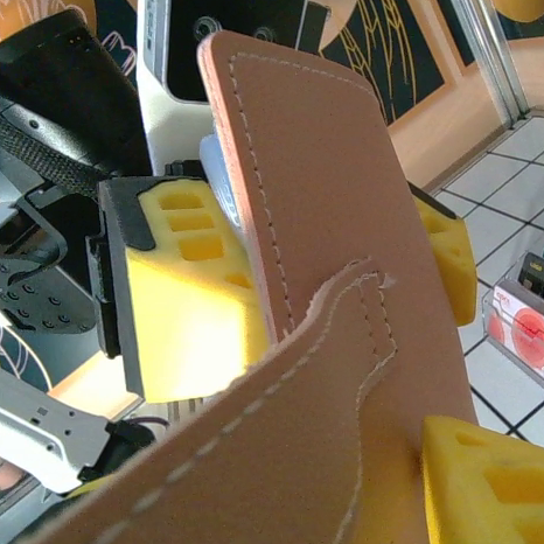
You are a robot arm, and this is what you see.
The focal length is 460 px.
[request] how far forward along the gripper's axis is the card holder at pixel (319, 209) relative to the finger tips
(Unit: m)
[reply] 0.020
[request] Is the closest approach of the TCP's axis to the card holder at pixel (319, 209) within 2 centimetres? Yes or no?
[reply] no
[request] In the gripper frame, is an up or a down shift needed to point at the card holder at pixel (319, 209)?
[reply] up
